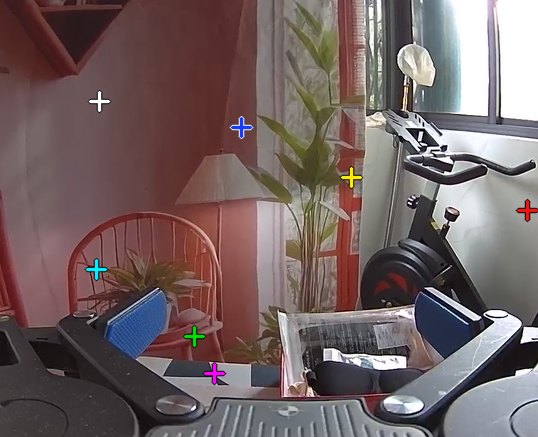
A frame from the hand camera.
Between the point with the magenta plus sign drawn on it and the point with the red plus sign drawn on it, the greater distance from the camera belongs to the point with the red plus sign drawn on it.
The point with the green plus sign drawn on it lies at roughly 104.8 cm from the camera.
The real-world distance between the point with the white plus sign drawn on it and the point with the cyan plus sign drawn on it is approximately 39.8 cm.
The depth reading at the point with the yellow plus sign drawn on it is 119.5 cm.
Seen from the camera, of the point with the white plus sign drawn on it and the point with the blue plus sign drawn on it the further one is the point with the blue plus sign drawn on it.
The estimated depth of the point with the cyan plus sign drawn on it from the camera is 87.2 cm.
